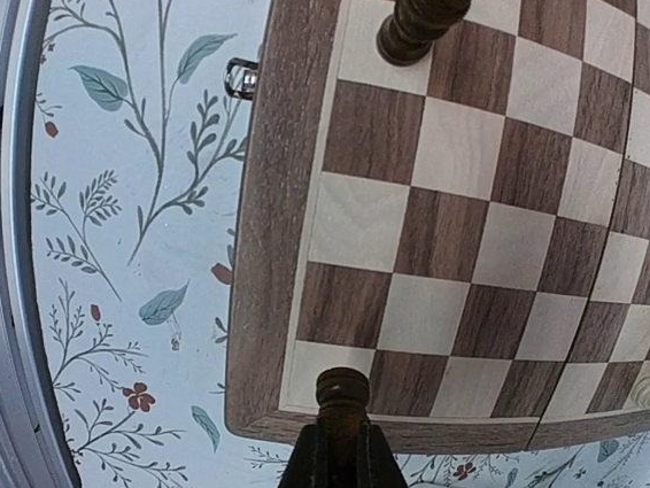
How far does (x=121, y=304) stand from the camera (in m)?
0.162

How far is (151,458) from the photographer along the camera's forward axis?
0.186 m

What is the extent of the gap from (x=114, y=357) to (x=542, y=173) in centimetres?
20.5

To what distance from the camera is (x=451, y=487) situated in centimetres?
19.6

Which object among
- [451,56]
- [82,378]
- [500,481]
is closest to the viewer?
[451,56]

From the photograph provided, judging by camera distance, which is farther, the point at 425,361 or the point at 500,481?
the point at 500,481

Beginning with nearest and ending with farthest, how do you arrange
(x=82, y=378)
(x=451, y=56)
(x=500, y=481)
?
(x=451, y=56), (x=82, y=378), (x=500, y=481)

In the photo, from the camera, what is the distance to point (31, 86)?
0.445 feet

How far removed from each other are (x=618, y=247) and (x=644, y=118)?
5.6 centimetres

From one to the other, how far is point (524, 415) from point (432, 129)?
133 mm

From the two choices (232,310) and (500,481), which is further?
(500,481)

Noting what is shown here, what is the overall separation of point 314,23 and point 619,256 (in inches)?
5.96

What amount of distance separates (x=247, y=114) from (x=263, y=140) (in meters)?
0.028

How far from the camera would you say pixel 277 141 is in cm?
12.3

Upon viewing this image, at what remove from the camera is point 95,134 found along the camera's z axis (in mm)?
143

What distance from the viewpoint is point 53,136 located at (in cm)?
14.2

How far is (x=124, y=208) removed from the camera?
15.1 cm

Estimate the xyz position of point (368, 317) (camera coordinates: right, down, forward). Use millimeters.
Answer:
(15, 26, 138)

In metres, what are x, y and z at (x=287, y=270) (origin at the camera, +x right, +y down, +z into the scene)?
(-0.013, 0.009, 0.133)

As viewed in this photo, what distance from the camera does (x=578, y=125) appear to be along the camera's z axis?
0.396 feet

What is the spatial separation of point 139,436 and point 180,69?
0.611 ft

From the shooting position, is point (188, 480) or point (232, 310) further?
point (188, 480)

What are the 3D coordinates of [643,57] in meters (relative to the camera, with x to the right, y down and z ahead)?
(0.133, -0.078, 0.113)
